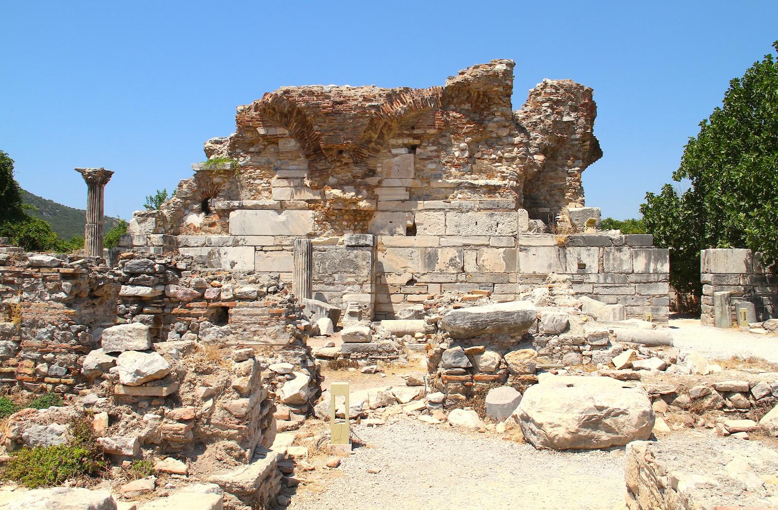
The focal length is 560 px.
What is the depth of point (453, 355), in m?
7.03
